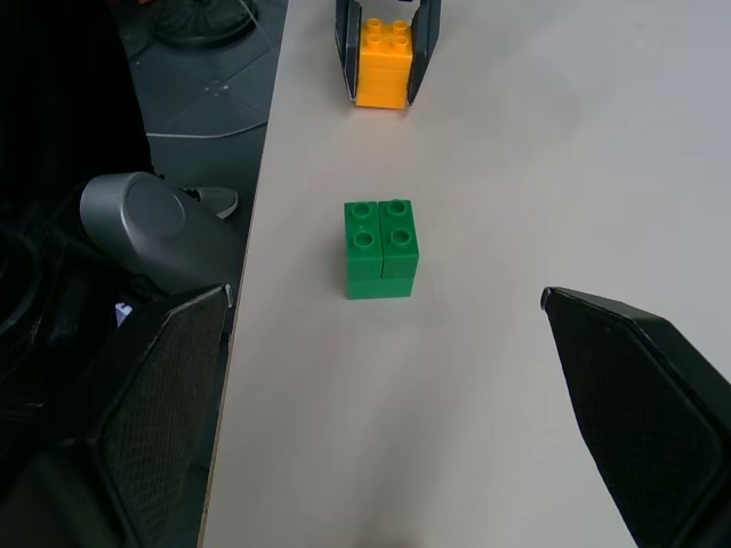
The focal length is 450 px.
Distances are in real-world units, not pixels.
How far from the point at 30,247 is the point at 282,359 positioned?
219mm

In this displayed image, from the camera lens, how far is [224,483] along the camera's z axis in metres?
0.169

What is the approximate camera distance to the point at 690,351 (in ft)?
0.217

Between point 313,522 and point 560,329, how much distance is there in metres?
0.122

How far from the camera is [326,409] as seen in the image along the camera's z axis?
187 mm

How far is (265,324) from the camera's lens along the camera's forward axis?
20.6cm

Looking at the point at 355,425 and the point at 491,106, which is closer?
the point at 355,425

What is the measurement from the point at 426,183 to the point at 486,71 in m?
0.112

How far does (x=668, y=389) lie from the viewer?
2.46 inches

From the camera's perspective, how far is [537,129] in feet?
0.909

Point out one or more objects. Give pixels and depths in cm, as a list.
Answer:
- green cube (376,249): 18.6 cm

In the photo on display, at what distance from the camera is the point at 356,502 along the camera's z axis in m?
0.169

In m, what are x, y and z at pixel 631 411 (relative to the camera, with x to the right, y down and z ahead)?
(0.042, 0.022, 0.070)

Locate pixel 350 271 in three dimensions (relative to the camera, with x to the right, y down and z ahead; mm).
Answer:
(-4, -1, 192)

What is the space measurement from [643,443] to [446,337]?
13.9 centimetres

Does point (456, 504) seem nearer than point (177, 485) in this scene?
No

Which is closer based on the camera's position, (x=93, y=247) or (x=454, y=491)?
(x=454, y=491)

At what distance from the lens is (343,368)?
0.647ft
